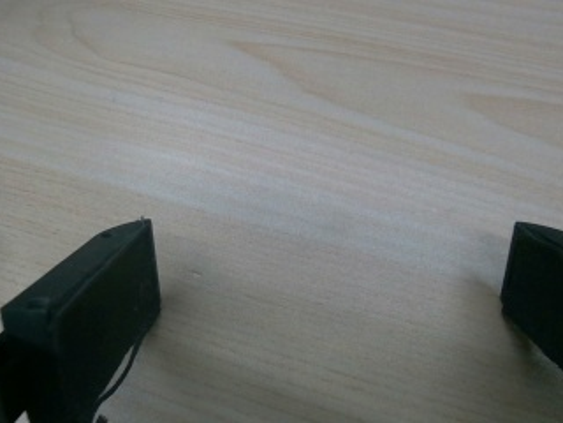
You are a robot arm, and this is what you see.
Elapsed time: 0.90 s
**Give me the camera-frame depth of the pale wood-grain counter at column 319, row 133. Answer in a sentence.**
Looking through the camera, the pale wood-grain counter at column 319, row 133 is about 4.9 inches away.

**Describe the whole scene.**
A pale surface with a wood-grain pattern fills the view, with soft light reflecting off it. Two dark gripper fingers reach in from the lower left and right edges, held apart with nothing between them. A thin dark strand hangs near the left finger.

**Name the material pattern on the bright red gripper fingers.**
The fingers are black, not red, and look plain.

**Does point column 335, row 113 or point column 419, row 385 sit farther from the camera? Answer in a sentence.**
As for point column 335, row 113 and point column 419, row 385, the farther away is point column 335, row 113.

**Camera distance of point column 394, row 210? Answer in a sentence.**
Along the camera's viewing axis, point column 394, row 210 is 4.4 inches out.

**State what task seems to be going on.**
No clear task; the open gripper is over a bare surface.

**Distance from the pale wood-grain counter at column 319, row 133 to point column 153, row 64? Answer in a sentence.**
The actual distance between point column 153, row 64 and the pale wood-grain counter at column 319, row 133 is close to 2.7 inches.

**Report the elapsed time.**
0.90 s

